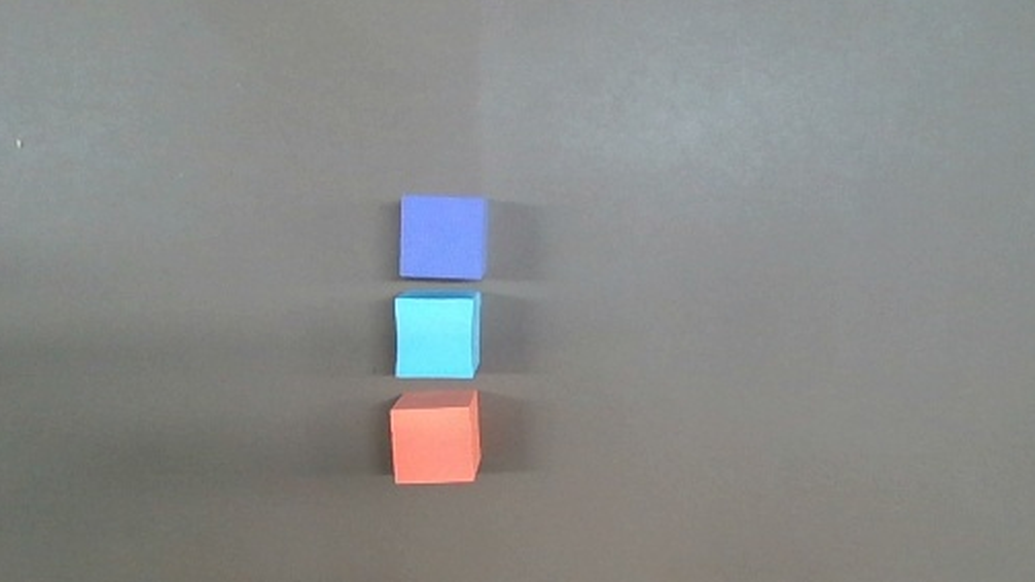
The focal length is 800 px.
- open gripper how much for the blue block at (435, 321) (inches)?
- 2.4 in
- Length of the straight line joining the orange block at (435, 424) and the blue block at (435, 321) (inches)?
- 3.1 in
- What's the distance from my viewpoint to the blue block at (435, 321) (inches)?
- 23.9 in
